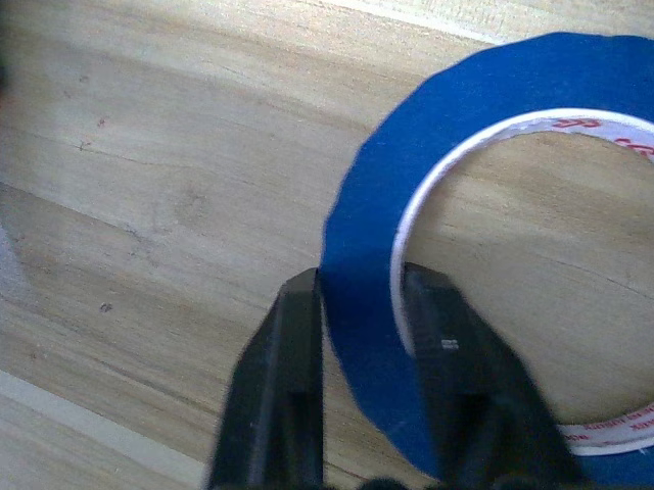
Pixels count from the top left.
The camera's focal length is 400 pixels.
The estimated distance from the point at x=67, y=198 to the tape @ x=489, y=245 is 5 in.
Relative to the camera, the tape @ x=489, y=245 sits at a depth of 4 in.
Measured from the camera, the point at x=97, y=409 is 5 in away.
Between the point at x=67, y=198 and the point at x=626, y=203, the one that comes first in depth is the point at x=626, y=203.
Seen from the camera, the point at x=359, y=194 lies at a depth of 4 in.
